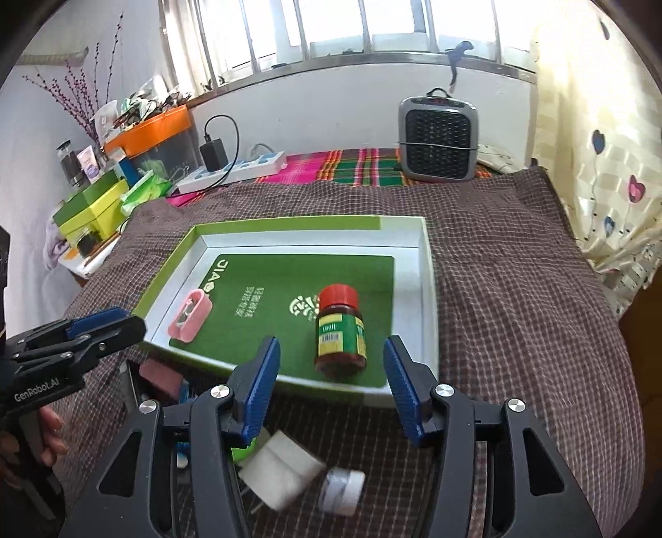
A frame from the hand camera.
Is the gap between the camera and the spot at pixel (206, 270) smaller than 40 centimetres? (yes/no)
Yes
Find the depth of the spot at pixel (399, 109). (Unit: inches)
11.5 inches
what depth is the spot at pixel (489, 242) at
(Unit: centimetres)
22.1 centimetres
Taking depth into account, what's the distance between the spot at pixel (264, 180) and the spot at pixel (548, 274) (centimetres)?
46.2 centimetres
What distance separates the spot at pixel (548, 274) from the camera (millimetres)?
182 millimetres
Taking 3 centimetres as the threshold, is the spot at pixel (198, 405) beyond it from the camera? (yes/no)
Yes
